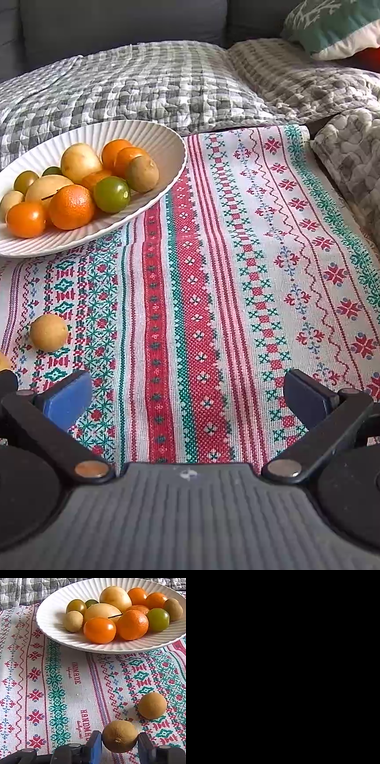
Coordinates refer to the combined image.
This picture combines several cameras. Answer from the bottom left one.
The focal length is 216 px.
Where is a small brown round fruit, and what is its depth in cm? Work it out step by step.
Pixel: (120, 736)
Opposite edges: (116, 753), (123, 720)
Apparent span = √((123 − 116)² + (753 − 720)²) = 34 px
Real span ≈ 2.4 cm
Depth = focal length × real span ÷ apparent span = 216 × 2.4 ÷ 34 = 15.2 cm
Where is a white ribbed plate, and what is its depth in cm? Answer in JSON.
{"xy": [56, 633], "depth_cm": 23.2}
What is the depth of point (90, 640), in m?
0.231
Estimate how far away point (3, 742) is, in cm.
17.2
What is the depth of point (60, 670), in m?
0.229
